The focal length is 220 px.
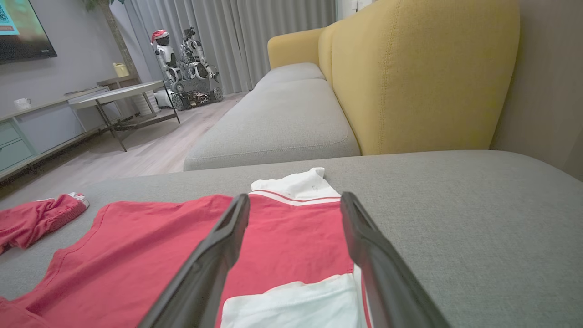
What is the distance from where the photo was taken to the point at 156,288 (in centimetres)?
25.1

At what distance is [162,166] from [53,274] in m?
1.381

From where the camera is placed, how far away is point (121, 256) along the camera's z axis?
0.295m

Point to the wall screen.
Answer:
(23, 28)

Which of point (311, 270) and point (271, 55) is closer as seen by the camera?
point (311, 270)

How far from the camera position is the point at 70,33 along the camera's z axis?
2309 millimetres

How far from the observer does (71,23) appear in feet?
7.606

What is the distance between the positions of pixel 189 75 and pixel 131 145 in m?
1.627

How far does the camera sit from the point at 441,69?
46.2 cm

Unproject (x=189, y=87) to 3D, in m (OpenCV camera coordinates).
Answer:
(-1.429, -1.329, 3.103)

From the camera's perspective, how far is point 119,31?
2840mm

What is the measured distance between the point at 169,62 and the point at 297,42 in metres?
1.964

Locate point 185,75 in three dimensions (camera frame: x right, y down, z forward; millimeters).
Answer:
(-1571, -1580, 3273)

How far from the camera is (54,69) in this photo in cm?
214.3

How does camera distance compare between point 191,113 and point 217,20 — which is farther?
point 217,20

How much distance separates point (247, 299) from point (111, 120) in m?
3.144

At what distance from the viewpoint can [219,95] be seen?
325.5cm

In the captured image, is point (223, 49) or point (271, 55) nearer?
point (271, 55)
